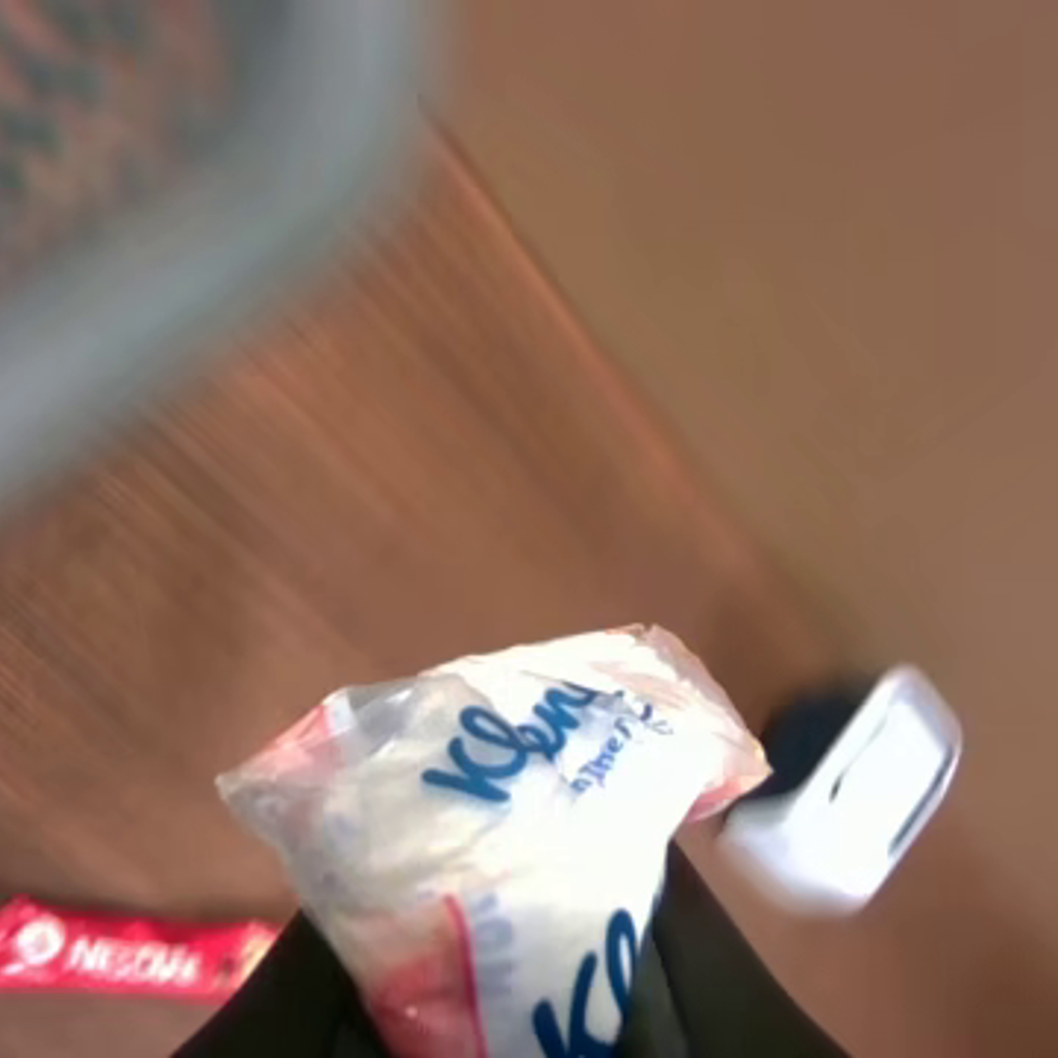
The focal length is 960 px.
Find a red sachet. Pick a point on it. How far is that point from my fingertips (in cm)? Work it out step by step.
Where the fingertips would meet: pixel (504, 869), depth ≈ 9.5 cm
Red sachet: pixel (45, 950), depth ≈ 33.7 cm
Forward = object depth - fingertip depth = 33.7 - 9.5 = 24.2 cm
Right of the fingertips ≈ -16.6 cm
Down from the fingertips ≈ 11.6 cm
Straight-line distance = √(forward² + right² + down²) = √(24.2² + (-16.6)² + 11.6²) = 31.6 cm
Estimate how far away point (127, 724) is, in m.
0.372
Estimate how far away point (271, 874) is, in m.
0.396
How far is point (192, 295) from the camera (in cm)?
12.2
